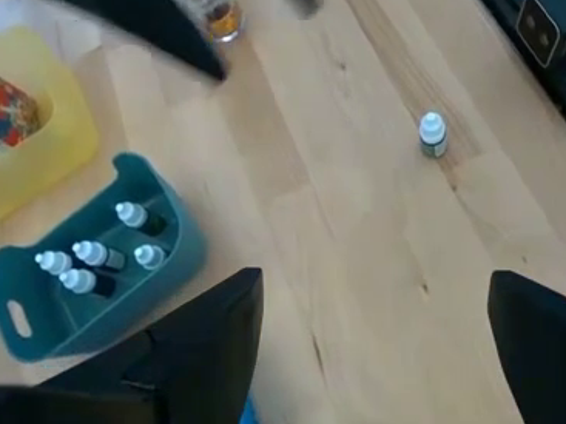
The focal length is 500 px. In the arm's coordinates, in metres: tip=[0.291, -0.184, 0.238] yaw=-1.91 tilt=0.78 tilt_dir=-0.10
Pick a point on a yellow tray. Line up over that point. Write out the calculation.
Yellow tray: pixel (17, 176)
Spot straight below the gripper: (429, 373)
Offset right in the picture ≈ -0.331 m
Offset up in the picture ≈ 0.163 m
Picture right, in the arm's axes = (cos(yaw), sin(yaw)) = (cos(-1.91), sin(-1.91)) = (-0.333, -0.943)
Picture up, in the arm's axes = (-sin(yaw), cos(yaw)) = (0.943, -0.333)
Move = offset right × picture right + offset up × picture up = -0.331 × (-0.333, -0.943) + 0.163 × (0.943, -0.333) = (0.264, 0.258) m
New position = tip + move = (0.291, -0.184) + (0.264, 0.258) = (0.555, 0.074) m
Length of the move = √(0.264² + 0.258²) = 0.369 m
Lined up before moving (within 0.02 m)? 0.369 ≥ 0.02, so no
